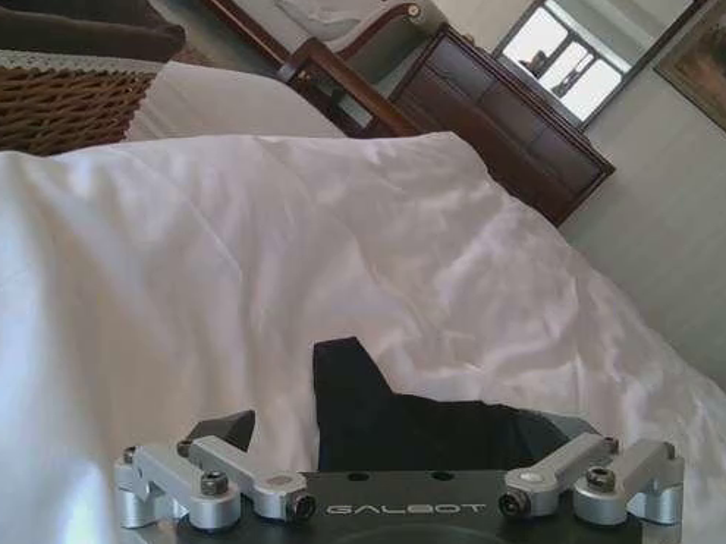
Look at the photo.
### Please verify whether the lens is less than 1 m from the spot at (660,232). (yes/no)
No

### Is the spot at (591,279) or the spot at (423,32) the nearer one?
spot at (591,279)

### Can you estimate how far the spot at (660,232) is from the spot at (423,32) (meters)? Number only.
1.76

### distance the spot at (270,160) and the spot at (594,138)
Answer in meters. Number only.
3.21

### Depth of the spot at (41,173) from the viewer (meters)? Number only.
0.30

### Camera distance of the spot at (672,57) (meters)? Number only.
3.13

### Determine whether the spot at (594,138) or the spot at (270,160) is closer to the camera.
spot at (270,160)

